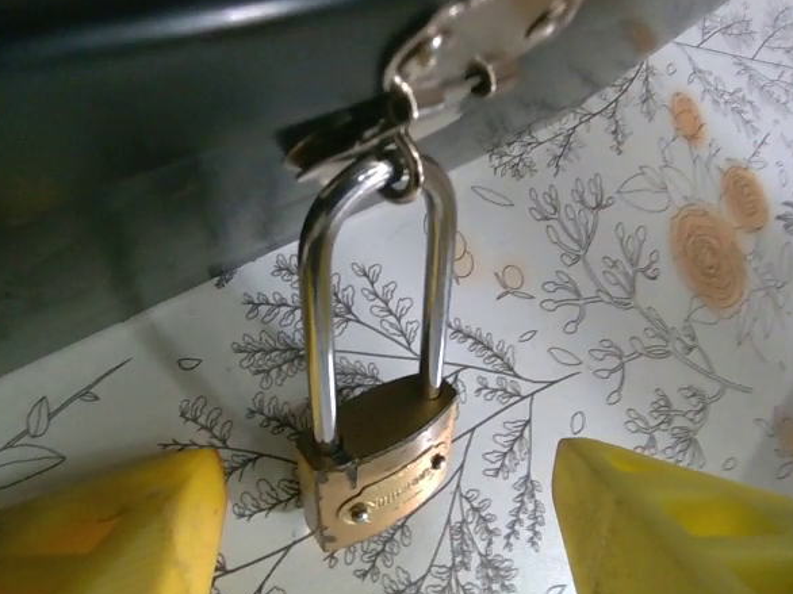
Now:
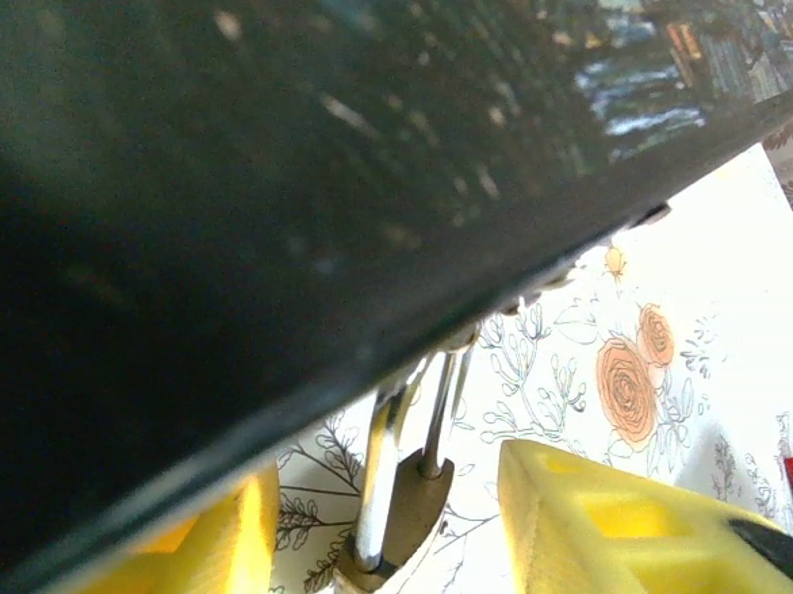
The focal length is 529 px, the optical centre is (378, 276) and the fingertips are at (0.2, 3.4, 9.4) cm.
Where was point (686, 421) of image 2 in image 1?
[786, 287]
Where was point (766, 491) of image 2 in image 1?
out of view
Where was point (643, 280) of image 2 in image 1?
[724, 143]
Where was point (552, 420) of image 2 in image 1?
[621, 287]
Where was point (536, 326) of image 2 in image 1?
[596, 196]
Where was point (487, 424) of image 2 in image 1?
[547, 293]
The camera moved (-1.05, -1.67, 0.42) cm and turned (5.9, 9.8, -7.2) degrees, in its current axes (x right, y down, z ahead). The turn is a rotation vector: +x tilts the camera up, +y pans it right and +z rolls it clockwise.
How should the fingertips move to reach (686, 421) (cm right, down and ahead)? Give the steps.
Same point in image 1: (786, 287)
Lens distortion: small
Without the rotation = (786, 287) rotated by (-5.9, -9.8, 7.2) degrees = (654, 379)
Parallax in y = 379 − 421 = -42 px
Pixels from centre = 379 − 276 = 103 px
Depth = (focal length × move down − pixels from centre × move ahead) ÷ parallax = (529 × (-1.67) − 103 × 0.42) ÷ (-42) = (-883.43 − 43.26) ÷ (-42) = -926.69 ÷ (-42) = 22.1 cm
Right of the camera ≈ 13.1 cm
Down from the camera ≈ 6.1 cm
Offset = (right, down, depth) − fingertips = (13.1, 6.1, 22.1) − (0.2, 3.4, 9.4) = (12.9, 2.7, 12.7) cm
Would closing now pinch that exact spot? no
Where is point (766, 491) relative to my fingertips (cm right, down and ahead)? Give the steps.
Same point in image 1: out of view, so can't triangulate
Depth by eye ≈ 24.4 cm
Right of the camera ≈ 18.2 cm
Down from the camera ≈ 10.1 cm
Offset = (right, down, depth) − fingertips = (18.2, 10.1, 24.4) − (0.2, 3.4, 9.4) = (18.0, 6.7, 15.0) cm
Would closing now pinch that exact spot? no
